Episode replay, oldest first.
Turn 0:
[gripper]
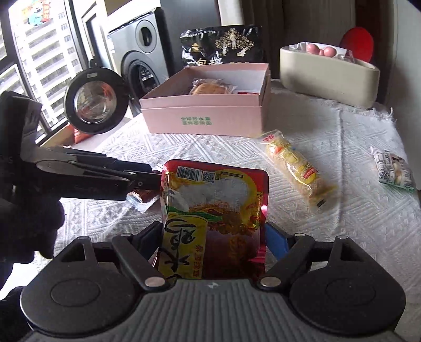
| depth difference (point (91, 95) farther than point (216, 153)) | 32 inches. |
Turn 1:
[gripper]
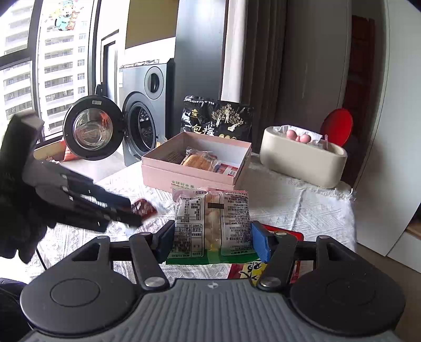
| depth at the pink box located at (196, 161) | 16 inches. |
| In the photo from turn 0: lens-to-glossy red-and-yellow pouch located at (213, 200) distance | 4 inches. |
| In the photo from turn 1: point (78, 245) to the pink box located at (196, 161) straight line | 11 inches. |
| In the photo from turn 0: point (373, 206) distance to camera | 7 inches. |
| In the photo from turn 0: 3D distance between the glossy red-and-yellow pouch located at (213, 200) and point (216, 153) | 6 inches. |
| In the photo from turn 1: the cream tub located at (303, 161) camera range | 18 inches. |
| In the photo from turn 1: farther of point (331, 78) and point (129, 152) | Point (129, 152). |
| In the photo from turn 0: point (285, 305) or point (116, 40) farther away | Point (116, 40). |
